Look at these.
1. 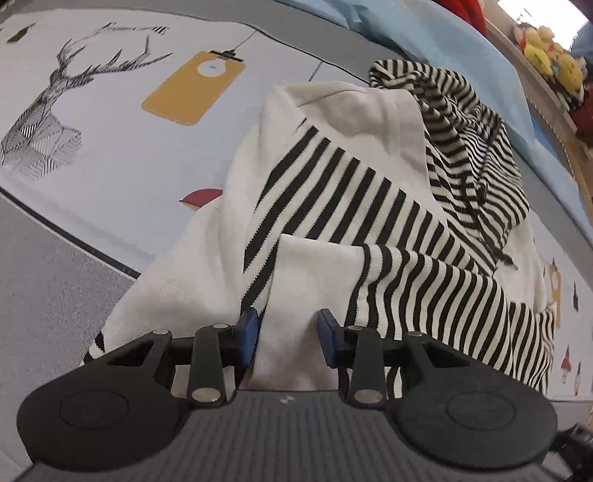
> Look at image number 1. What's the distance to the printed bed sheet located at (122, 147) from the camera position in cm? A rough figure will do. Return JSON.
{"answer_cm": 20}
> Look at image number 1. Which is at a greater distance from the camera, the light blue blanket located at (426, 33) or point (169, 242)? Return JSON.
{"answer": "light blue blanket located at (426, 33)"}
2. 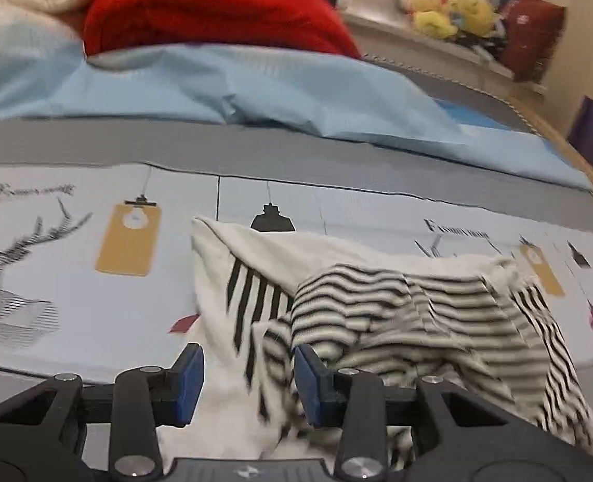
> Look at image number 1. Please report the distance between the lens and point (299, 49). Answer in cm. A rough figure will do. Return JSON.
{"answer_cm": 30}
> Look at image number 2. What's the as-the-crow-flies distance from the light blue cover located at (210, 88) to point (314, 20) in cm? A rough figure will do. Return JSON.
{"answer_cm": 25}
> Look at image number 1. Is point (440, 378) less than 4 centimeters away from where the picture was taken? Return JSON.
{"answer": false}
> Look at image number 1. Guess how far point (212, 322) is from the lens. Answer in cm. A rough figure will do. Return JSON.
{"answer_cm": 15}
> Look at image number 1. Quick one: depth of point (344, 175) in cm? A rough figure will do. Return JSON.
{"answer_cm": 22}
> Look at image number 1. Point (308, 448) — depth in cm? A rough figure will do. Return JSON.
{"answer_cm": 4}
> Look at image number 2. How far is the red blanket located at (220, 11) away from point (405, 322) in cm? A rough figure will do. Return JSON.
{"answer_cm": 61}
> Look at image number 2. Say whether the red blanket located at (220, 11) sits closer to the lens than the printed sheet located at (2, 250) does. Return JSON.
{"answer": false}
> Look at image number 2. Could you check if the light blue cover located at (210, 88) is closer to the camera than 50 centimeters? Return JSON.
{"answer": false}
